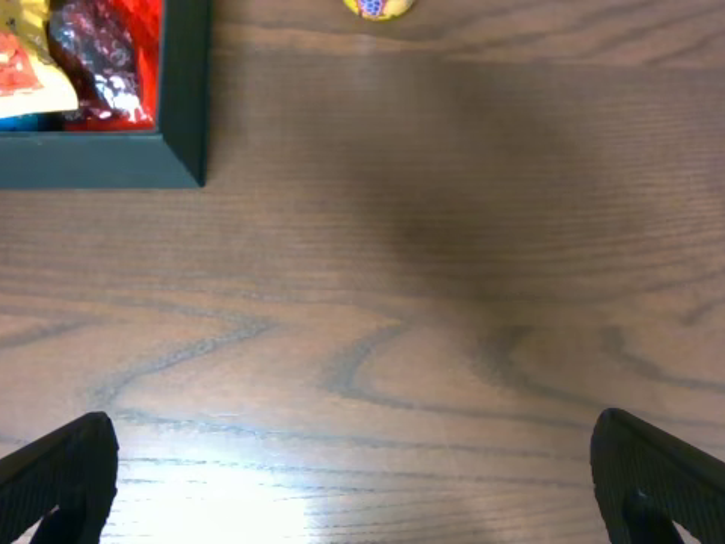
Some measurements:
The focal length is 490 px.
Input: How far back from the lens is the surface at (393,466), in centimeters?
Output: 28.8 cm
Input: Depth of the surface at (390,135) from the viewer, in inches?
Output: 12.7 in
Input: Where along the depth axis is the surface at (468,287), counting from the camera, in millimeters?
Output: 309 mm
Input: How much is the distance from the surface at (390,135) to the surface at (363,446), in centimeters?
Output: 19.6 cm
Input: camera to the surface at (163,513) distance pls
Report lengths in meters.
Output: 0.275 m
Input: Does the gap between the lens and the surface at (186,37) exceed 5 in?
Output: Yes
